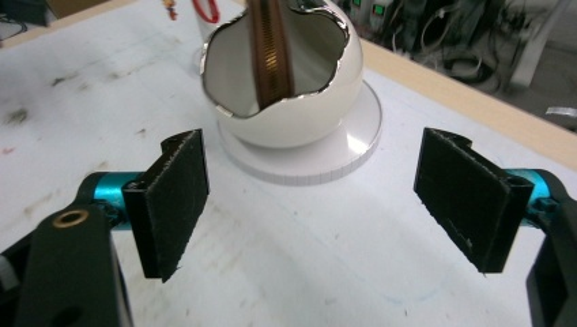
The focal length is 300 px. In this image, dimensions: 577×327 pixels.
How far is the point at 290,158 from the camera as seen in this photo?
26.2cm

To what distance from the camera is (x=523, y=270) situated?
0.678 ft

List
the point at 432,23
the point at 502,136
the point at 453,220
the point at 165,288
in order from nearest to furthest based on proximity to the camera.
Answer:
the point at 453,220
the point at 165,288
the point at 502,136
the point at 432,23

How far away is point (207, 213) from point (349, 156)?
0.429 ft

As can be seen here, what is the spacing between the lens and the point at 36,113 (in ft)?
1.10

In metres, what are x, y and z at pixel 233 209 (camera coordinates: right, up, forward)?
(-0.046, -0.039, 0.249)

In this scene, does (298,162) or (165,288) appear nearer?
(165,288)

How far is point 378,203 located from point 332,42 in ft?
0.43

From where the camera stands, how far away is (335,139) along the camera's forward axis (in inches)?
10.74

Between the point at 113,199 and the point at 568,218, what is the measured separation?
0.11 meters

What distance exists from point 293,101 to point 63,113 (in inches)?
11.65

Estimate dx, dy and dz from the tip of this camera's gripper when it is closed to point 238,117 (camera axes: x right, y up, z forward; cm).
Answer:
(-4.5, 3.9, 10.3)

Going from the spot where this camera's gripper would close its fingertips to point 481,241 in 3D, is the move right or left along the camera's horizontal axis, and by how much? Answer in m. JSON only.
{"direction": "right", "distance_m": 0.043}

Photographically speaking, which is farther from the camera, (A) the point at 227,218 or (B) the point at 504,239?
(A) the point at 227,218

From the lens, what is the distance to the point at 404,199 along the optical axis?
0.807ft

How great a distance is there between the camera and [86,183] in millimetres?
83

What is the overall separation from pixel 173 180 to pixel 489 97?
0.36 m

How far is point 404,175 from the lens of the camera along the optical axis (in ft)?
0.86

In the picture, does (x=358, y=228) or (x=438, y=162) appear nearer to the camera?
(x=438, y=162)

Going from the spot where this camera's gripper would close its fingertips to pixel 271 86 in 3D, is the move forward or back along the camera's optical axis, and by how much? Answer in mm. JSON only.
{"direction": "forward", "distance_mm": 93}

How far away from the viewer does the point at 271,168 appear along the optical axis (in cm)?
25.8

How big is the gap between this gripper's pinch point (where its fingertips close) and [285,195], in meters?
0.14

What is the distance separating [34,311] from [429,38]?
1.69 meters

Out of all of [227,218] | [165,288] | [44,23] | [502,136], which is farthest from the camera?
[44,23]

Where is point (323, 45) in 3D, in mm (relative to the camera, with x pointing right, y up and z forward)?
(27, 92, 230)

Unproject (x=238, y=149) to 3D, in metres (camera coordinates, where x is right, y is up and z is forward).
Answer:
(-0.045, 0.013, 0.273)

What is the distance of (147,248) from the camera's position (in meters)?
0.07
